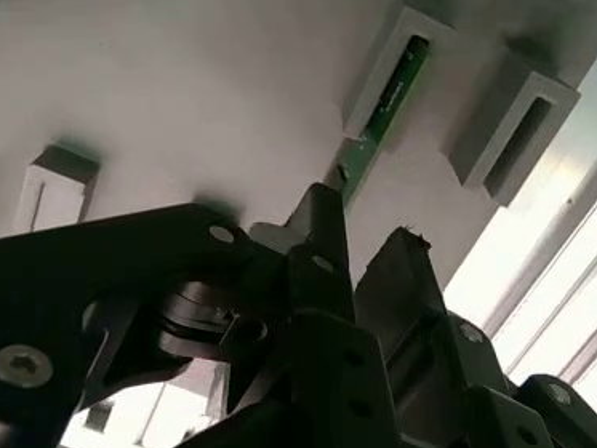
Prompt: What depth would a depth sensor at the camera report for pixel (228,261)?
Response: 10.6 centimetres

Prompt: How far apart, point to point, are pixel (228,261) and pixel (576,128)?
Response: 13.6 centimetres

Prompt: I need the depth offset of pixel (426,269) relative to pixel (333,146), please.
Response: -5.2 centimetres

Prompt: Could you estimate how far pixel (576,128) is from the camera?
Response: 19.4 centimetres

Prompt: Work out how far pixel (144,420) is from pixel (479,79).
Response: 18.3 centimetres

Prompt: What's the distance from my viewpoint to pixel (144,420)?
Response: 25.7 centimetres

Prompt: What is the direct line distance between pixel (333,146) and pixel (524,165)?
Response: 5.5 centimetres

